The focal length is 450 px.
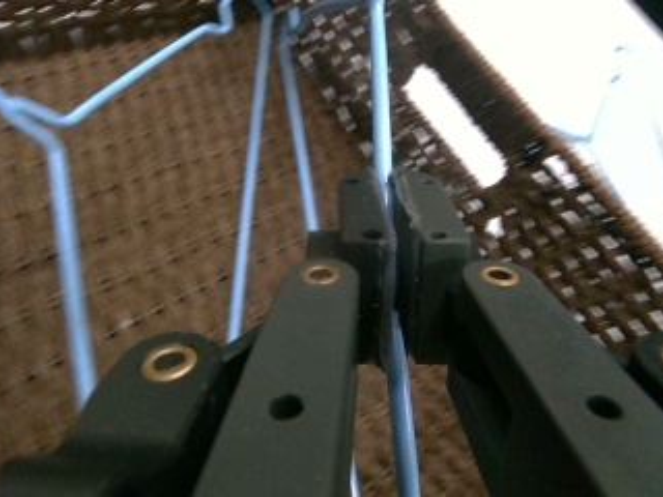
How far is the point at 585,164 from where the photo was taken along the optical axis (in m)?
0.197

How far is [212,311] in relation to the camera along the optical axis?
0.229m

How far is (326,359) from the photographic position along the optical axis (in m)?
0.060

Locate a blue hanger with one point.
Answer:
(386, 125)

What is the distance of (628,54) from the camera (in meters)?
0.514

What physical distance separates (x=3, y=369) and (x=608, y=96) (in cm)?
54.4

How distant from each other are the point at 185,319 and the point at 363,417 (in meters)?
0.101

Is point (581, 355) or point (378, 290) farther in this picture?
point (378, 290)

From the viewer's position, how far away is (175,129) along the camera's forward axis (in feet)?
0.884

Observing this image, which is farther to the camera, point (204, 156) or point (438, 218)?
point (204, 156)

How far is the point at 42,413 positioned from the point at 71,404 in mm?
10

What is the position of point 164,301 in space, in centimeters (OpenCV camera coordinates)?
(-8.1, 2.6, 22.4)

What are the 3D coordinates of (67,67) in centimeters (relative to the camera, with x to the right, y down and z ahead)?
(-15.2, -10.5, 26.6)

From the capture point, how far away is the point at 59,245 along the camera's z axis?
22.1 centimetres

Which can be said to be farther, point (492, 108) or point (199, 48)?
point (199, 48)

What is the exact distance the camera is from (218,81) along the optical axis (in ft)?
0.969

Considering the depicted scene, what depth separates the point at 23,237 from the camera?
21.7 centimetres

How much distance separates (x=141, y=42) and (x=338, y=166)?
0.483 ft
